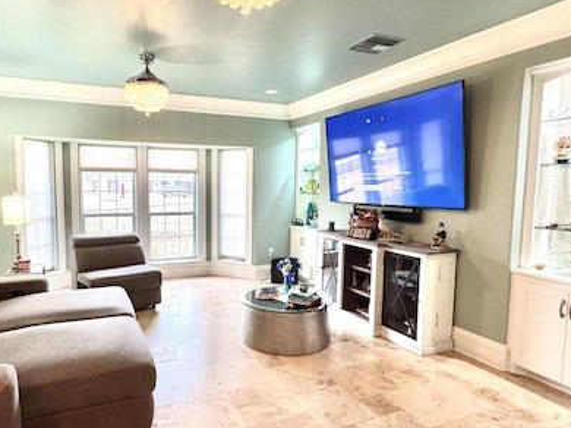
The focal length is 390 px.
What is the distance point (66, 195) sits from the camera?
508 cm

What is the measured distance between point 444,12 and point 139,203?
4.43m

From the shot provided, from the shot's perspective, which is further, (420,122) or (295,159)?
(295,159)

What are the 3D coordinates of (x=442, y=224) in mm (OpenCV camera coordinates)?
(1407, 105, 3872)

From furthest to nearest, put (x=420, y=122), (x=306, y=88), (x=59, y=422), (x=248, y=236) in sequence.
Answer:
(x=248, y=236), (x=306, y=88), (x=420, y=122), (x=59, y=422)

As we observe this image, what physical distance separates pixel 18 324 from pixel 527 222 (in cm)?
386

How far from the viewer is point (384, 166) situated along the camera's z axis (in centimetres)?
427

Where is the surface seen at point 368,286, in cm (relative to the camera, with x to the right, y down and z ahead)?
(83, 77, 430)

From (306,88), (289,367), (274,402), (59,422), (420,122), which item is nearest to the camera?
(59,422)

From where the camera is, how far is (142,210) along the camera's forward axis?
18.6 feet

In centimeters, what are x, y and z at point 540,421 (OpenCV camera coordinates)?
(156, 129, 269)

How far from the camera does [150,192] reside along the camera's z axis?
573 cm

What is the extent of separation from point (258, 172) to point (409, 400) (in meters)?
3.90

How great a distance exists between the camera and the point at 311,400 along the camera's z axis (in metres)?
2.69

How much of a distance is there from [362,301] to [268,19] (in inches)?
118

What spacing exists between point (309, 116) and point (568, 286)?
145 inches

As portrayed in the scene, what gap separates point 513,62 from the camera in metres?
3.30

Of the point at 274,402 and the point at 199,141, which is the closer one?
the point at 274,402

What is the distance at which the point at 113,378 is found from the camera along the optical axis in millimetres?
2017

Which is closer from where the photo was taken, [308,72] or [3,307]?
[3,307]

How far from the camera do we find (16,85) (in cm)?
422

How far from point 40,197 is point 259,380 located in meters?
3.86

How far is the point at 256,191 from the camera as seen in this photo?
235 inches
